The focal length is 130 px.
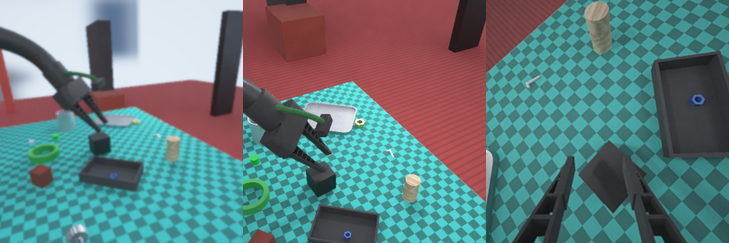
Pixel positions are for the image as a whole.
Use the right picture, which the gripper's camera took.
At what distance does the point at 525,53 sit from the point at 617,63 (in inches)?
8.96

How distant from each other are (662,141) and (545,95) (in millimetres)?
240

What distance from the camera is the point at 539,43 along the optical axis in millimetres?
298

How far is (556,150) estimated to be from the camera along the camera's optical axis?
0.232 meters

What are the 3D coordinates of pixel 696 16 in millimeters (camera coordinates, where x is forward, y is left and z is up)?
(265, -174, 206)

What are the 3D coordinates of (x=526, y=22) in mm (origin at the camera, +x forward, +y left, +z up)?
(1173, 777, 952)

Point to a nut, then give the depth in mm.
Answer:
[700,100], 220 mm

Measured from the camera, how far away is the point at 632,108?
0.772ft

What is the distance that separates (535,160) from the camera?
9.14 inches

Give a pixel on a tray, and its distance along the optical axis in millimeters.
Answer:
[703,119], 216 millimeters

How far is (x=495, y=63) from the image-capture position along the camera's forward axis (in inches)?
43.31

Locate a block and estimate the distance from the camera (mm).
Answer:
(607, 176), 157 mm

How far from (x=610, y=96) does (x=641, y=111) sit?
0.210ft

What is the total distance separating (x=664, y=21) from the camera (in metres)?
0.271

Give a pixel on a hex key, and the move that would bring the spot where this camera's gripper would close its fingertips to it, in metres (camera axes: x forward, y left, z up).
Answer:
(532,81), offset (0.136, 0.156, 0.132)

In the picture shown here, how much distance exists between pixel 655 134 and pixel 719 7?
0.921 ft

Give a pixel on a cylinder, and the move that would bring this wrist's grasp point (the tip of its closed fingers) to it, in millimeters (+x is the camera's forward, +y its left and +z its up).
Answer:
(599, 26), offset (79, 5, 202)

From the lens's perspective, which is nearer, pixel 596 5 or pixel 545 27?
pixel 596 5

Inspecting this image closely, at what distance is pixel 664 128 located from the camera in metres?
0.199

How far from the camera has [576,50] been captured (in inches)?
11.03
